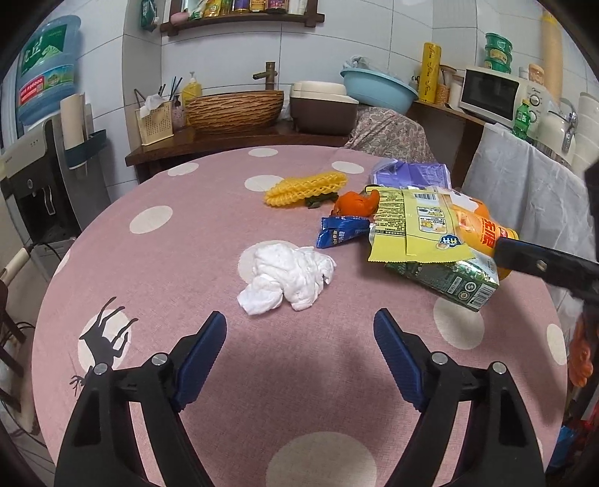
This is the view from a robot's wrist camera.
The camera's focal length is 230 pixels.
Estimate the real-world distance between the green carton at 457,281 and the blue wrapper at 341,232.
Around 0.13 meters.
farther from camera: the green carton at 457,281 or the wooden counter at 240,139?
The wooden counter is more distant.
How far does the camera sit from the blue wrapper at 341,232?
Looks like 0.24 meters.
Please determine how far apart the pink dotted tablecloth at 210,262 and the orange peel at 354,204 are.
Roughly 0.16 meters in a straight line.
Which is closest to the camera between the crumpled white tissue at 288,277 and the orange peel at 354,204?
The crumpled white tissue, I think.
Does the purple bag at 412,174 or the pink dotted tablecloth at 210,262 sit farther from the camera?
I'd go with the purple bag.
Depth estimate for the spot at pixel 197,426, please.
It's about 0.11 meters away.
